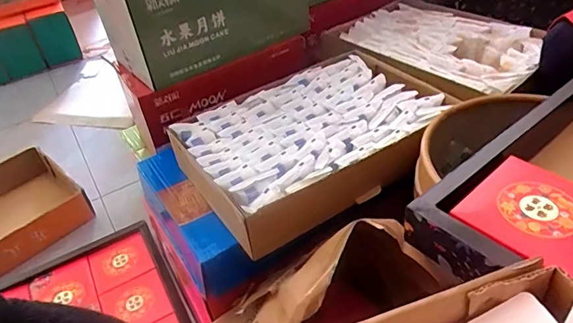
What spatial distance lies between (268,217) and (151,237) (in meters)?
0.51

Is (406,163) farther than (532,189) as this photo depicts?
Yes

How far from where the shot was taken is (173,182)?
893 millimetres

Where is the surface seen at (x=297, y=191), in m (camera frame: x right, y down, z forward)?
(0.016, 0.044, 0.655)

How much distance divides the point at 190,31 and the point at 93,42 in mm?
2039

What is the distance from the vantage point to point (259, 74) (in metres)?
1.03

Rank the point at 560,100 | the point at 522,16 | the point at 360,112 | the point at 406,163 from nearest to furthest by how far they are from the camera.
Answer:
the point at 560,100, the point at 406,163, the point at 360,112, the point at 522,16

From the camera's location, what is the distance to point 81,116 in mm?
1665

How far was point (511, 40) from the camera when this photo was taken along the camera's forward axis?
1.01 m

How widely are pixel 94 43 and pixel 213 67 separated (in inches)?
78.26

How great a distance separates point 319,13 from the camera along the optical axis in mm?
1148

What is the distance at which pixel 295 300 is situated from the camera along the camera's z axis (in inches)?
22.79

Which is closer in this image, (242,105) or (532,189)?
(532,189)

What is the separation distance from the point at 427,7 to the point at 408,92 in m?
0.48

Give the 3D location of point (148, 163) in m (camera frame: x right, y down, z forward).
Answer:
(-0.280, 0.003, 0.898)

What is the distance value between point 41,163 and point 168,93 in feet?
2.38

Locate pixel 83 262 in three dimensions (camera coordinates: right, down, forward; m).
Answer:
(-0.482, 0.239, 1.052)

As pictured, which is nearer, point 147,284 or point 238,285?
point 238,285

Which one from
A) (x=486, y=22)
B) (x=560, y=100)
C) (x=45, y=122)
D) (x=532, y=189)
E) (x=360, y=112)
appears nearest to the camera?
(x=532, y=189)

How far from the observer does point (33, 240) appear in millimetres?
1150

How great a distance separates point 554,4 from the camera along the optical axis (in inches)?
49.80

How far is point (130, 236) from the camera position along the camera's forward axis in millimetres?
1070

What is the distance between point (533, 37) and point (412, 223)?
2.439 feet
